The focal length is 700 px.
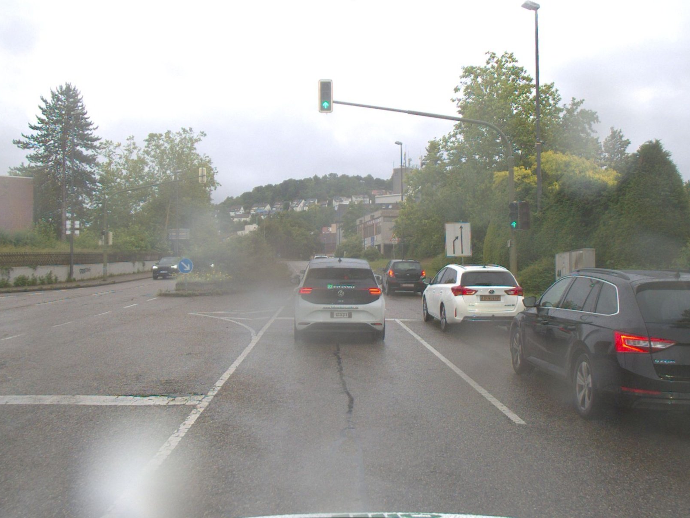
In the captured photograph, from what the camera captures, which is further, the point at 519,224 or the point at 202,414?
the point at 519,224

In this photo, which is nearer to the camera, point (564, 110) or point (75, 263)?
point (75, 263)

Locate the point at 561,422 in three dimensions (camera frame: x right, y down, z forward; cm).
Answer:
(215, 154, 690)

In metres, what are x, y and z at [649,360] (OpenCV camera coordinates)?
(2.65, 0.84, 6.05)

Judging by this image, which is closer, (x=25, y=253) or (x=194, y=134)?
(x=25, y=253)

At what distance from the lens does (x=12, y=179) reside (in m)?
70.6

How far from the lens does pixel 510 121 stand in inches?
1768

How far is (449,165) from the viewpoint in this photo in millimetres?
50394

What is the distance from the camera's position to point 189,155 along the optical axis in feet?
259

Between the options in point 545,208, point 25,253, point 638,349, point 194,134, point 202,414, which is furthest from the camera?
point 194,134

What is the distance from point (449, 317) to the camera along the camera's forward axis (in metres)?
14.7

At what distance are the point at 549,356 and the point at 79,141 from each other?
237ft

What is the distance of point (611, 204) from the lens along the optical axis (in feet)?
67.8

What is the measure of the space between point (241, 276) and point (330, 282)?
61.3ft

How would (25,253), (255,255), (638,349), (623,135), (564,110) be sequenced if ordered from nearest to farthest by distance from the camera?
1. (638,349)
2. (255,255)
3. (25,253)
4. (564,110)
5. (623,135)

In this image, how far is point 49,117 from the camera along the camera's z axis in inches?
2838

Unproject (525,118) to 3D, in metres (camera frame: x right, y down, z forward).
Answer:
(11.80, -8.71, 45.31)

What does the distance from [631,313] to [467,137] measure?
40798 mm

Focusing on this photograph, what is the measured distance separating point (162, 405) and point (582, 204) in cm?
1742

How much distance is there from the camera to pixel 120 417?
6.89m

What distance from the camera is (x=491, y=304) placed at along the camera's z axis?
47.3 feet

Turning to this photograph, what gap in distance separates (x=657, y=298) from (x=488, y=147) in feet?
135

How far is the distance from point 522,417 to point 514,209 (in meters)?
20.6
